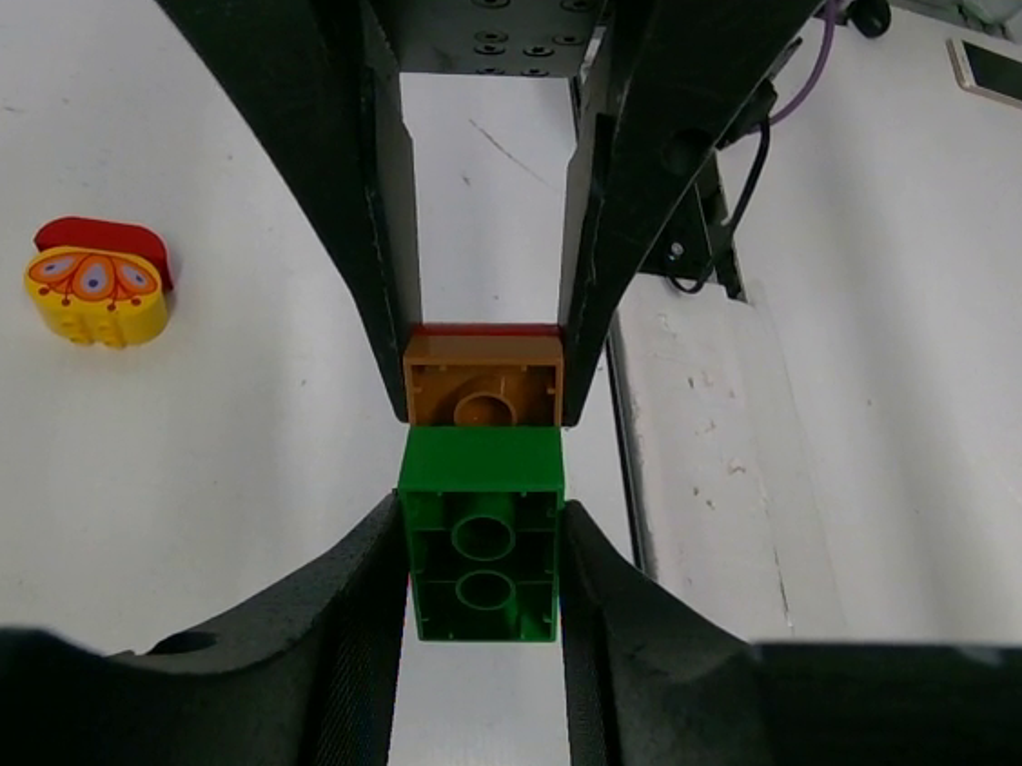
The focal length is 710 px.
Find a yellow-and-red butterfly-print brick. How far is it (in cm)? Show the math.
Pixel: (93, 294)
Endpoints: (91, 341), (103, 222)
Apparent span = √((103 − 91)² + (341 − 222)²) = 120 px
Physical span ≈ 6.4 cm
Depth = focal length × physical span ÷ apparent span = 710 × 6.4 ÷ 120 = 37.9 cm
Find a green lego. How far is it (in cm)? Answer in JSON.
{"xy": [481, 491], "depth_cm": 13.6}
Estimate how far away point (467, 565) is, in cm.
15.1
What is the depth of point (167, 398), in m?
0.385
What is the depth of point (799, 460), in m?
0.506
